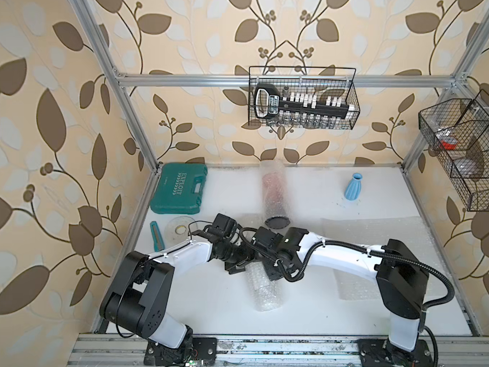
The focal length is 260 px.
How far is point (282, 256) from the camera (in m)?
0.609
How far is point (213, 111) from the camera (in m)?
1.043
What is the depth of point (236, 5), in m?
0.776
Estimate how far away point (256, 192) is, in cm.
111.1
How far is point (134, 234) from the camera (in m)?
1.054
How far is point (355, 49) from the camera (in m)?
0.864
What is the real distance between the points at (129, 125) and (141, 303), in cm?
83.5
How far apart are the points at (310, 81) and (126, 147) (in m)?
0.745
